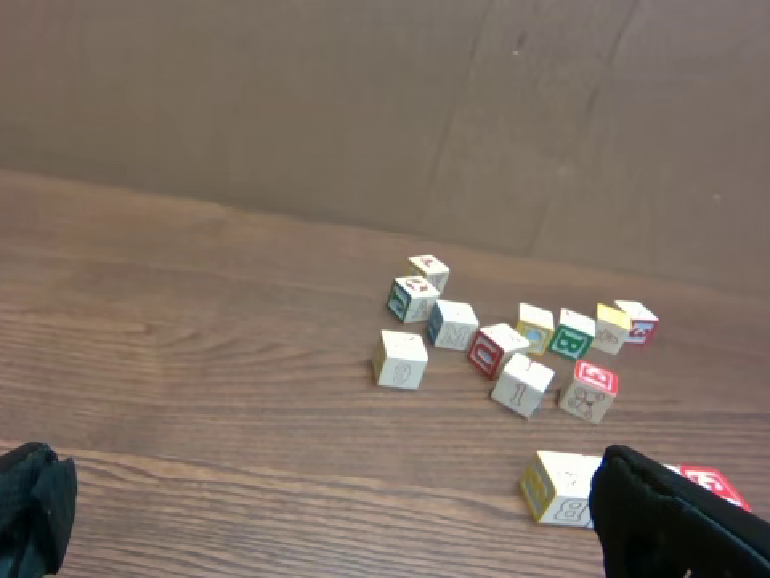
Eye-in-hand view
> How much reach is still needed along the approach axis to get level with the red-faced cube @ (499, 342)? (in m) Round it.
0.27
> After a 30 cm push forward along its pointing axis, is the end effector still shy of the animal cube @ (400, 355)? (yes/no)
No
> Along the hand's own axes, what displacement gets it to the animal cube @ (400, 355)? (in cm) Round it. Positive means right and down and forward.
6, 13, 23
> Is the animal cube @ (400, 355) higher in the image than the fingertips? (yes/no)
Yes
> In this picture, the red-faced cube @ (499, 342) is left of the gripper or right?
right
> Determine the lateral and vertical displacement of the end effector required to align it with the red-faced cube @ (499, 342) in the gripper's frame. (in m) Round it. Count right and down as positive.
0.14, 0.14
